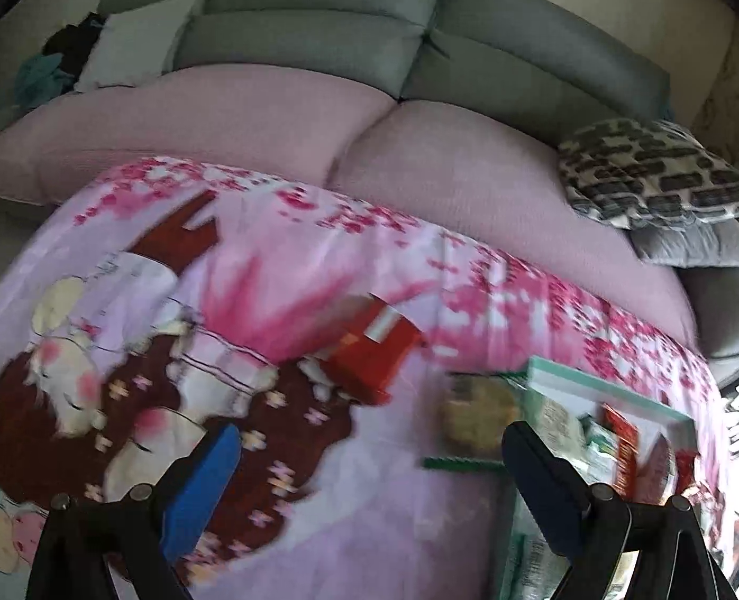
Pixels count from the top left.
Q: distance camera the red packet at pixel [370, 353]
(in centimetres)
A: 21.0 centimetres.
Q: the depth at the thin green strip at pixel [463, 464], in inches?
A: 7.2 inches.
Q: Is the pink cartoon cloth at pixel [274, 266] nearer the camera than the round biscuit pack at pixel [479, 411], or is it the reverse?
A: The round biscuit pack.
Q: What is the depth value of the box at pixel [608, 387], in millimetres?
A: 230 millimetres.
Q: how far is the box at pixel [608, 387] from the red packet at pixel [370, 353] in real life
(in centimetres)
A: 22.3 centimetres.
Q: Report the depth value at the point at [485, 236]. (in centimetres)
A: 37.3 centimetres.
